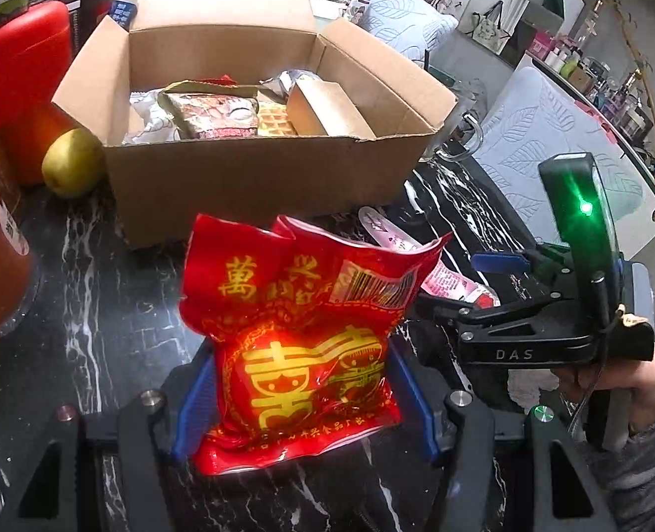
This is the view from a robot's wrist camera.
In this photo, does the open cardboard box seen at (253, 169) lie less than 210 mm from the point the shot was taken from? Yes.
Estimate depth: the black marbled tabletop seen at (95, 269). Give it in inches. 6.3 in.
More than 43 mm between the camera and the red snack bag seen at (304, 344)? Yes.
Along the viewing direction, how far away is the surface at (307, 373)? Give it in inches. 3.9 in.
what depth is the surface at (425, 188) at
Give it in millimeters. 326 mm.
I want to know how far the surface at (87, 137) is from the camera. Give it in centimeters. 15.7 cm.
